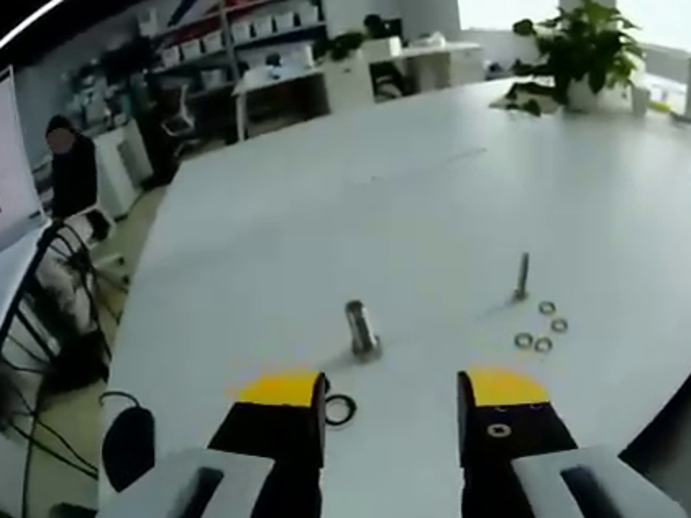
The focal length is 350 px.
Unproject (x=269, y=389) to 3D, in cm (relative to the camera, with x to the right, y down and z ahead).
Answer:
(-2.3, 3.9, 9.8)

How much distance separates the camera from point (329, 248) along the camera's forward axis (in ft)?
1.611

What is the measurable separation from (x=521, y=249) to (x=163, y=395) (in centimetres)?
46.2

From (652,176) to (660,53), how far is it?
222.7 cm

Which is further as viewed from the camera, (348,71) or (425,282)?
(348,71)

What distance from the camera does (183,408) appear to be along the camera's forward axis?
31.7 centimetres

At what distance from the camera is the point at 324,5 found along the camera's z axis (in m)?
4.224

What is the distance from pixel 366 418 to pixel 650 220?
476 millimetres

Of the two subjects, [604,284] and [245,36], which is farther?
[245,36]

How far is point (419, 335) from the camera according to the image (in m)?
0.338

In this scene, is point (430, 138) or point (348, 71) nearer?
point (430, 138)

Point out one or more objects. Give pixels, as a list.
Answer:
- dark ring (338, 408)

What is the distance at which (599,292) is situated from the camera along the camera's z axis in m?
0.309

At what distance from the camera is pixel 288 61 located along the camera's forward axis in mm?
3006

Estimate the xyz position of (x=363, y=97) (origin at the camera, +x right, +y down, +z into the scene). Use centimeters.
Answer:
(13.6, -141.5, 282.3)

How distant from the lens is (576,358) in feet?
0.860

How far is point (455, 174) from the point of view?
0.593 metres

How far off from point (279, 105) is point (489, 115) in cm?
409.0
